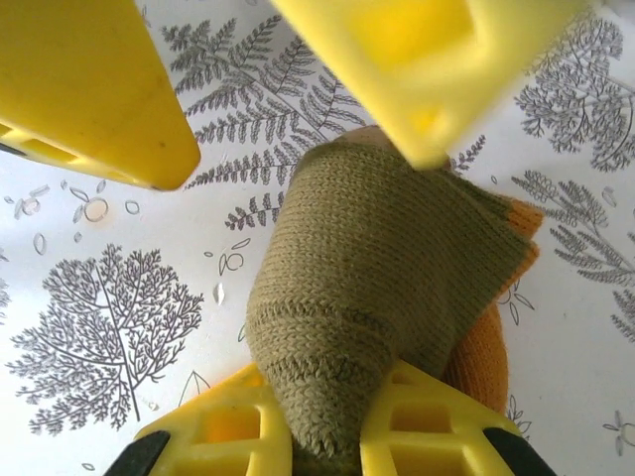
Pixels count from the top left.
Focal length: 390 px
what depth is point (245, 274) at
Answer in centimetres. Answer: 13.1cm
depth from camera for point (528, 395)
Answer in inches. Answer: 4.5in
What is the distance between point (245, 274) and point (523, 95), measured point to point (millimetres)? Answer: 127mm
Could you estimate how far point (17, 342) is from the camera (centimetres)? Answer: 12.7cm
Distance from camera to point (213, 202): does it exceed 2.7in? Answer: Yes
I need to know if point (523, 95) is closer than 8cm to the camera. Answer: No
